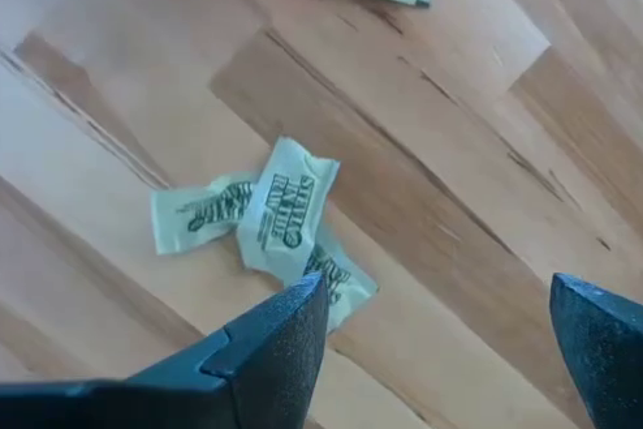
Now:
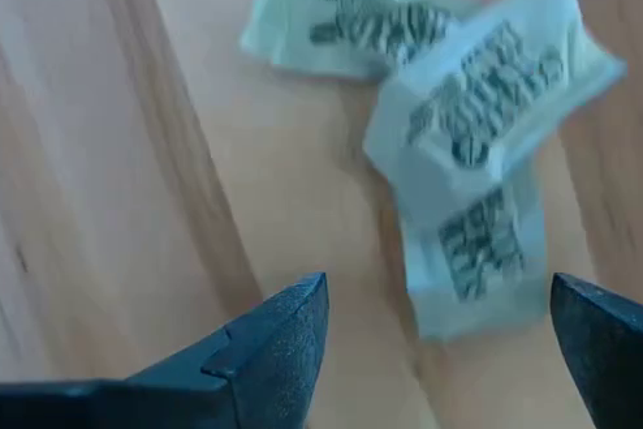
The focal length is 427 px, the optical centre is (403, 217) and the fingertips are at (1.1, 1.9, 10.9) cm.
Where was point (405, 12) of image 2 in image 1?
[228, 191]
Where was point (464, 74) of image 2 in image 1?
[269, 209]
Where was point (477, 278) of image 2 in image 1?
[332, 290]
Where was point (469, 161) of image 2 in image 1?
[294, 243]
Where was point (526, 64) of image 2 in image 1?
[295, 187]
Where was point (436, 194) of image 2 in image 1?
[289, 266]
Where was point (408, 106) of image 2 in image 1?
[253, 234]
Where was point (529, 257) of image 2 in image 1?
[349, 271]
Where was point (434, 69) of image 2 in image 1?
[255, 212]
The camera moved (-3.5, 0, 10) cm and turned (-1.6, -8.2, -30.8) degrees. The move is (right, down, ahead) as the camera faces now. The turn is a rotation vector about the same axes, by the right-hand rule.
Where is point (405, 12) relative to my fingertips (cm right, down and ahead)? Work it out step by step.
Same point in image 1: (228, 191)
Lens distortion: small
Corrected for the turn = (228, 191) rotated by (1.6, 8.2, 30.8) degrees = (331, 114)
Disparity in y = 114 − 12 = 102 px
Pixels from centre = 114 − 217 = -103 px
Depth = (focal length × move down − pixels from centre × move ahead) ÷ disparity = (427 × 0 − (-103) × 10) ÷ 102 = (0 − (-1030)) ÷ 102 = 1030 ÷ 102 = 10.1 cm
Right of the camera = (x − centre x) × depth ÷ focal length = (405 − 403) × 10.1 ÷ 427 = 0.0 cm
Down from the camera = (y − centre y) × depth ÷ focal length = (12 − 217) × 10.1 ÷ 427 = -4.8 cm
Offset = (right, down, depth) − fingertips = (0.0, -4.8, 10.1) − (1.1, 1.9, 10.9) = (-1.1, -6.7, -0.8) cm
Would closing now pinch that exact spot? no
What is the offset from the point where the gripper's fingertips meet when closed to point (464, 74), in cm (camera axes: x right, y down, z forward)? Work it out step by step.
Same point in image 1: (269, 209)
Lens distortion: small
Corrected for the turn = (269, 209) rotated by (1.6, 8.2, 30.8) degrees = (356, 148)
Disparity in x = 356 − 464 = -108 px
Pixels from centre = 356 − 403 = -47 px
Depth = (focal length × move right − pixels from centre × move ahead) ÷ disparity = (427 × (-3.5) − (-47) × 10) ÷ (-108) = (-1494.5 − (-470)) ÷ (-108) = -1024.5 ÷ (-108) = 9.5 cm
Right of the camera = (x − centre x) × depth ÷ focal length = (464 − 403) × 9.5 ÷ 427 = 1.4 cm
Down from the camera = (y − centre y) × depth ÷ focal length = (74 − 217) × 9.5 ÷ 427 = -3.2 cm
Offset = (right, down, depth) − fingertips = (1.4, -3.2, 9.5) − (1.1, 1.9, 10.9) = (0.3, -5.1, -1.4) cm
Would closing now pinch that exact spot? no
